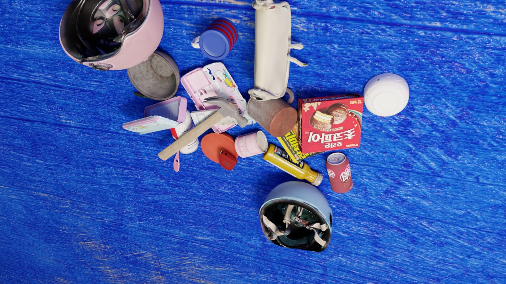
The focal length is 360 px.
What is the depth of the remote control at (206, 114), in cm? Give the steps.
Opposite edges: (192, 119), (236, 120)
Real size parallel to the image plane ≈ 12.0 cm
Size in pixels = √((236 − 192)² + (120 − 119)²) = 44 px
Depth = focal length × real size ÷ size in pixels = 360 × 12.0 ÷ 44 = 98.2 cm
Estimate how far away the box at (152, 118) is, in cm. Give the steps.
Opposite edges: (122, 128), (186, 106)
Real size parallel to the image plane ≈ 18.8 cm
Size in pixels = √((186 − 122)² + (128 − 106)²) = 68 px
Depth = focal length × real size ÷ size in pixels = 360 × 18.8 ÷ 68 = 99.5 cm
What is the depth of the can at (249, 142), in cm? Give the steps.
Opposite edges: (235, 148), (266, 139)
Real size parallel to the image plane ≈ 9.6 cm
Size in pixels = √((266 − 235)² + (148 − 139)²) = 32 px
Depth = focal length × real size ÷ size in pixels = 360 × 9.6 ÷ 32 = 108.0 cm
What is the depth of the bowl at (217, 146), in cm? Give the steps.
Opposite edges: (201, 147), (235, 147)
Real size parallel to the image plane ≈ 10.4 cm
Size in pixels = 235 − 201 = 34 px
Depth = focal length × real size ÷ size in pixels = 360 × 10.4 ÷ 34 = 110.1 cm
